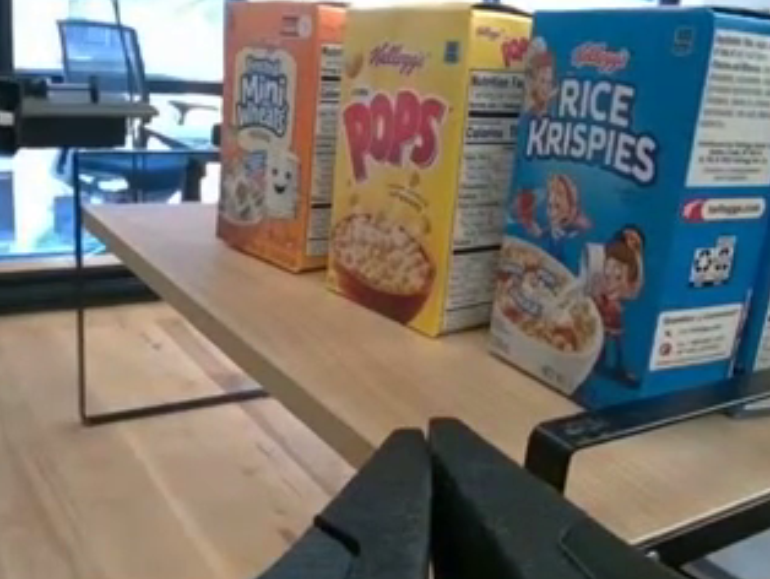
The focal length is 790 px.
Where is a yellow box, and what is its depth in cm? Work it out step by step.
Location: (435, 82)
Edge pixels: (414, 328), (439, 5)
Size in pixels = sqrt((439 - 414)^2 + (328 - 5)^2) = 324 px
Actual size: about 11.9 cm
Depth = focal length * actual size / size in pixels = 790 * 11.9 / 324 = 29.0 cm
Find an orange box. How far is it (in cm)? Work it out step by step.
Location: (283, 33)
Edge pixels: (274, 262), (286, 3)
Size in pixels = sqrt((286 - 274)^2 + (262 - 3)^2) = 259 px
Actual size: about 11.8 cm
Depth = focal length * actual size / size in pixels = 790 * 11.8 / 259 = 36.0 cm
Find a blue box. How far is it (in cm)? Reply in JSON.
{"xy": [660, 82], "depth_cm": 21.7}
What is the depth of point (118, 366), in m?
0.630
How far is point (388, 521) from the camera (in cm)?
7.3
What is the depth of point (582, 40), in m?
0.237
